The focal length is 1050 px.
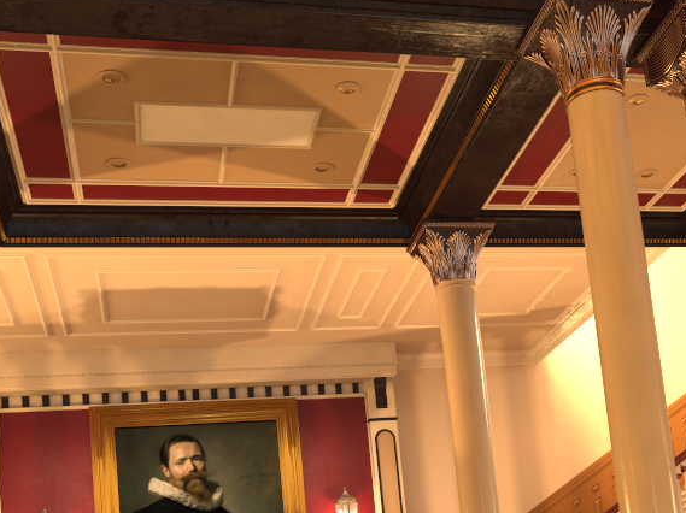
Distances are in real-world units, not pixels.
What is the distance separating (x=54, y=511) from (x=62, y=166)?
559 centimetres

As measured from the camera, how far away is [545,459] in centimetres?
1434

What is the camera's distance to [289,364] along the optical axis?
13603 millimetres

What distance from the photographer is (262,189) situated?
370 inches

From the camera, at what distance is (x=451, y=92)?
8137mm

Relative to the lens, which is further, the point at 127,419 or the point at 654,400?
the point at 127,419

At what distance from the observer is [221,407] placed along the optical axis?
44.5ft

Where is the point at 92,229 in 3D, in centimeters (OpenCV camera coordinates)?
(-210, -18, 947)

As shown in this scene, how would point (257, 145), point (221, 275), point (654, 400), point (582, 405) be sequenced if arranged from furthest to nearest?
point (582, 405), point (221, 275), point (257, 145), point (654, 400)

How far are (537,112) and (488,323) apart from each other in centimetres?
602

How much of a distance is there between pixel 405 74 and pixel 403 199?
1.94m

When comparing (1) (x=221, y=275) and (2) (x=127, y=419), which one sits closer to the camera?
(1) (x=221, y=275)

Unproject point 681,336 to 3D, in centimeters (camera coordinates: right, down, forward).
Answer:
(505, 111, 1546)

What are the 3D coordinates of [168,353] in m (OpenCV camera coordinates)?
(-2.15, 1.21, 13.40)

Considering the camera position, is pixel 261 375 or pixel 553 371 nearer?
pixel 261 375

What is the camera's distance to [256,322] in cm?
1282

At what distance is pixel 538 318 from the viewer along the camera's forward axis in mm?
13580

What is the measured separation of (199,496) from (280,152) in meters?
5.85

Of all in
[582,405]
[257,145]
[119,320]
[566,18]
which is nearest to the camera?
[566,18]

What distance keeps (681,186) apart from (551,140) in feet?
5.82

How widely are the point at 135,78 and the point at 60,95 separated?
1.72ft

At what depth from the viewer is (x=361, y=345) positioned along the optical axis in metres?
13.9

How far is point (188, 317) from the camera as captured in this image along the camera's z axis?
12.5m
